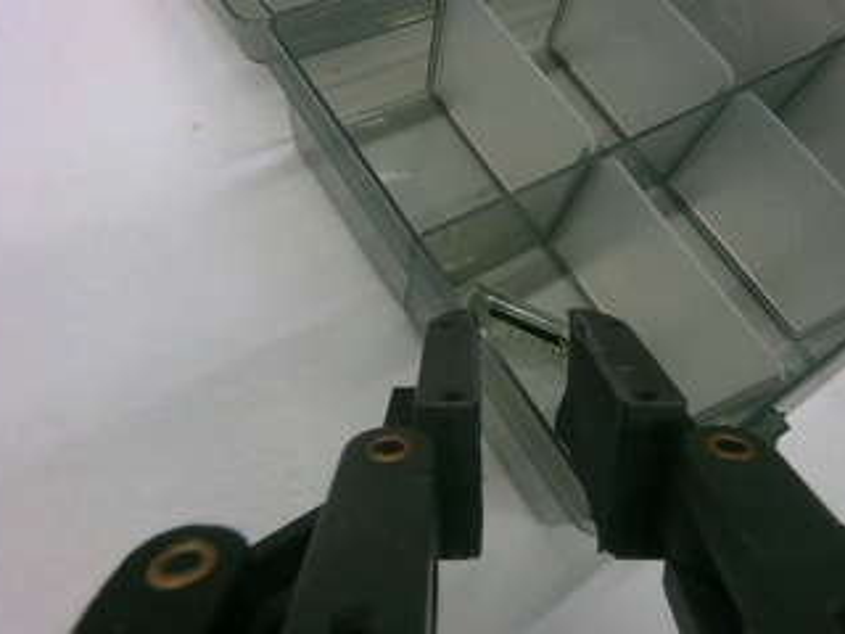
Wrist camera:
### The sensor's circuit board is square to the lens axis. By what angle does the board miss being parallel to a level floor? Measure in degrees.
~24 deg

